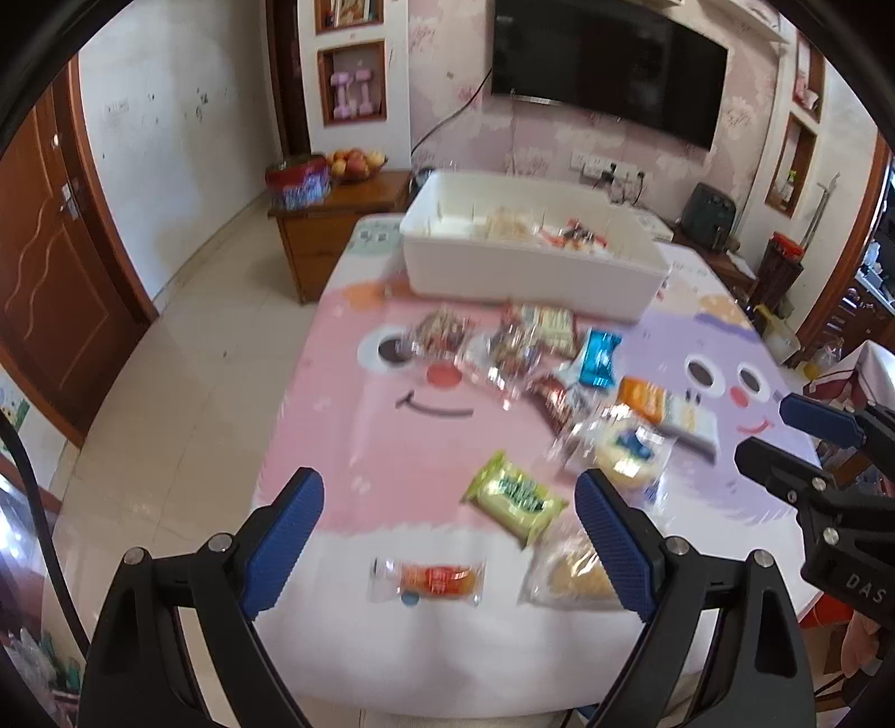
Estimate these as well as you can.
Input: How wide must the gripper open to fit around the green packet @ (515, 499)? In cm, please. Leave out the unit.
Output: 4.2
Input: Report the point-to-point distance between the wooden TV cabinet @ (336, 224) and the orange candy @ (428, 580). In cm, please. Leave out the unit.
Output: 120.5
Input: What's the camera's distance to the white bin @ (532, 269)? In cm, please. Leave out the unit.
Output: 34.3
